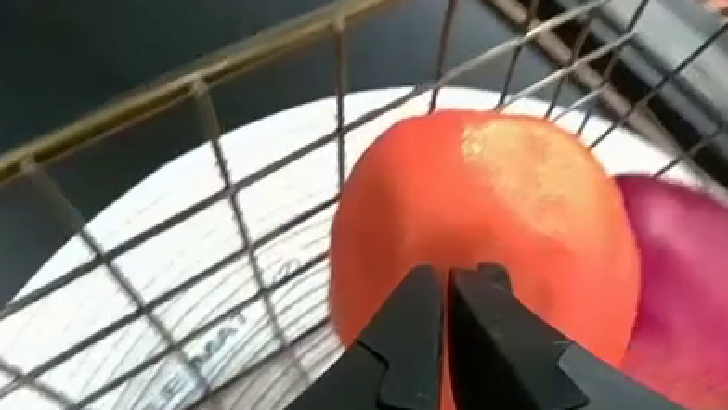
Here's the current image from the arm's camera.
Q: how far is it the red-pink fruit at (706, 303) to the spot at (19, 164)
Use centimeters. Tell me briefly.
A: The distance is about 15.6 cm.
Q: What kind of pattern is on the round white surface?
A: Thin, curved wood-grain-like lines
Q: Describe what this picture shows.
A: A dark gripper is over a rounded orange-red object in a wire basket, with a magenta object beside it and a round white surface with printed lines beneath the wire.
Q: Is the spot at (34, 93) nearer the camera than the spot at (19, 164), or is it the reverse? Tell me briefly.
A: I'd say the spot at (19, 164).
Q: Find out if the red-pink fruit at (706, 303) is farther than 24 cm from the camera
A: nope
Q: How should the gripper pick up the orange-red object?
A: Grip its sides gently but securely
